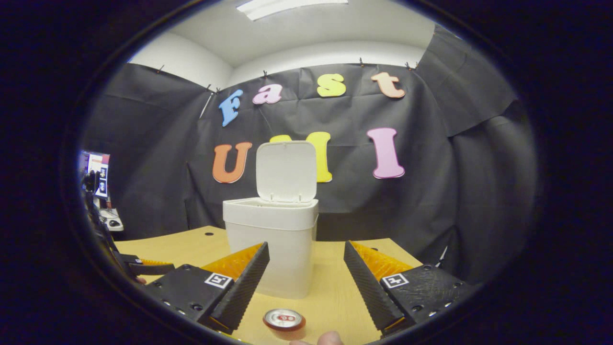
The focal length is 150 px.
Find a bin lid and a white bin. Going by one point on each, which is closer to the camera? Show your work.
Bin lid: pixel (286, 161), depth ≈ 45.5 cm
White bin: pixel (273, 218), depth ≈ 26.7 cm
Comparison: 26.7 < 45.5
Closer: white bin
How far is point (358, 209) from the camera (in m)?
0.710
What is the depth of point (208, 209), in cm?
89.2
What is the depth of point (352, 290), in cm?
31.3
